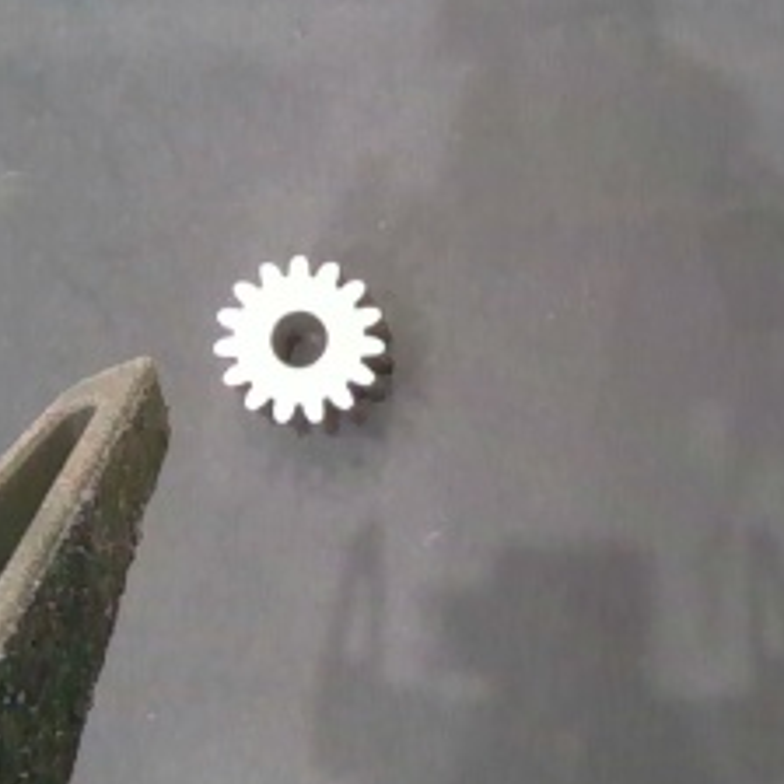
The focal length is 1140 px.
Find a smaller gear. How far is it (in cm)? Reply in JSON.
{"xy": [309, 341], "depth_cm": 29.9}
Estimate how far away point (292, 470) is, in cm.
30.7
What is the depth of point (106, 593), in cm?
11.1
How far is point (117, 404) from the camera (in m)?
0.12
